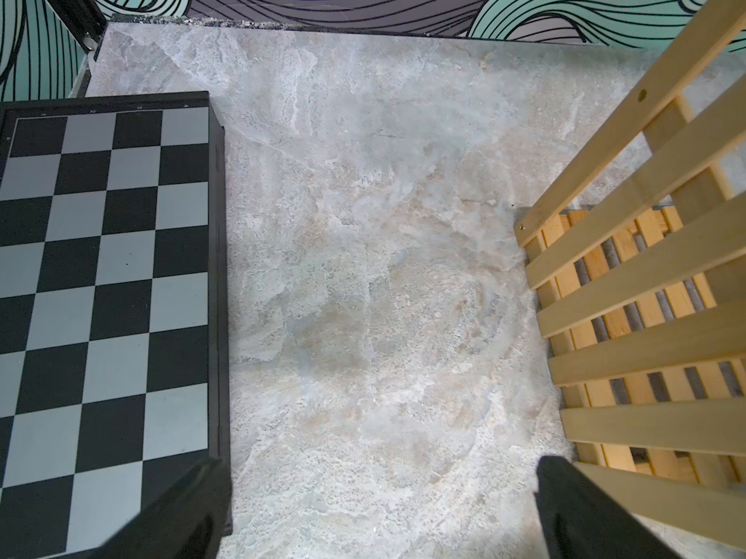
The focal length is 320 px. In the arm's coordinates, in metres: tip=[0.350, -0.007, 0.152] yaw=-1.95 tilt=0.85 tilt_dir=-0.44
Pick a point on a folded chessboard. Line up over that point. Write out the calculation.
Folded chessboard: at (78, 296)
Going straight down, the gripper lands at: (367, 446)
Error right in the picture ≈ -0.192 m
Error up in the picture ≈ 0.086 m
Picture right, in the arm's axes = (cos(yaw), sin(yaw)) = (cos(-1.95), sin(-1.95)) = (-0.370, -0.929)
Picture up, in the arm's axes = (-sin(yaw), cos(yaw)) = (0.929, -0.370)
Move = error right × picture right + error up × picture up = -0.192 × (-0.370, -0.929) + 0.086 × (0.929, -0.370) = (0.151, 0.147) m
Target = tip + move = (0.350, -0.007) + (0.151, 0.147) = (0.501, 0.140) m
Length of the move = √(0.151² + 0.147²) = 0.211 m
Lined up already (within 0.02 m)? 0.211 ≥ 0.02, so no
